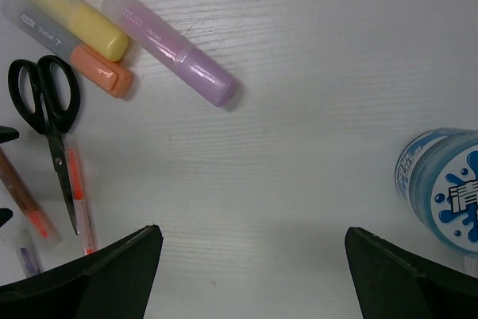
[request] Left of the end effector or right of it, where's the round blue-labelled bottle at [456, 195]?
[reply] right
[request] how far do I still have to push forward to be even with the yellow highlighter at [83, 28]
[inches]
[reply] about 6.2in
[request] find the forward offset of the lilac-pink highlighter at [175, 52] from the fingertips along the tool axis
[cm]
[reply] about 13.6cm
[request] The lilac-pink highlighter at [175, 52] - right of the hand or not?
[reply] no
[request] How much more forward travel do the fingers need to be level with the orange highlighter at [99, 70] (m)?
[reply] about 0.140m
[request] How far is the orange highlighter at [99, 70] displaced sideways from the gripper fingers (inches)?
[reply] left 4.6in
